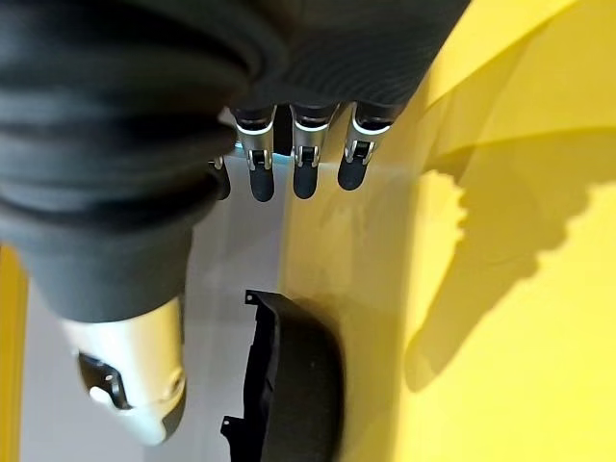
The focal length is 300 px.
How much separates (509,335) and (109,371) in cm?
14.1

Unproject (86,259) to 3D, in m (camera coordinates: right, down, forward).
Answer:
(-0.042, 0.003, 0.062)

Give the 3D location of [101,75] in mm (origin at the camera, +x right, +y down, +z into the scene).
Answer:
(-27, -24, 43)

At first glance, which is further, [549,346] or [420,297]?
[420,297]

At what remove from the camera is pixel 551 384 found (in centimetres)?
10.0

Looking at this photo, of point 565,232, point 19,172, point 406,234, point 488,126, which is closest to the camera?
point 19,172

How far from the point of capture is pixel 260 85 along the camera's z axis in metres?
0.071

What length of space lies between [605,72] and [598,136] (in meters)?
0.020

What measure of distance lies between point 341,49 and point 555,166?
9.0 cm

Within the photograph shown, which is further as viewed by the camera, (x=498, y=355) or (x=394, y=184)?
(x=394, y=184)

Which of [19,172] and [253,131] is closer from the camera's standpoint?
[19,172]

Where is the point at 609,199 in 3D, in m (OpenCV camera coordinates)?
(0.094, -0.014, 0.089)

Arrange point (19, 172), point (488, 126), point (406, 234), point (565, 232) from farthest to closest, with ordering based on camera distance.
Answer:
1. point (406, 234)
2. point (488, 126)
3. point (565, 232)
4. point (19, 172)

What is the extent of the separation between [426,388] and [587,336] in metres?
0.075

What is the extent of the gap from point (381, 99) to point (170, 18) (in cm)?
5.9

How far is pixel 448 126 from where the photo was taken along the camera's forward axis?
14.9 cm

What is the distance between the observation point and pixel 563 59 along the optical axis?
10.4cm

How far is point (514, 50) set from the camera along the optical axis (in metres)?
0.121

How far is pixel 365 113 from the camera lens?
11.2 centimetres

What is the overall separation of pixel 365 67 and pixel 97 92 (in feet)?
0.183

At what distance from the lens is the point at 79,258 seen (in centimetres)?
6.2

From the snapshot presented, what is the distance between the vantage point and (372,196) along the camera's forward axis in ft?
0.685

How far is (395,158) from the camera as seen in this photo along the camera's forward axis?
185 millimetres
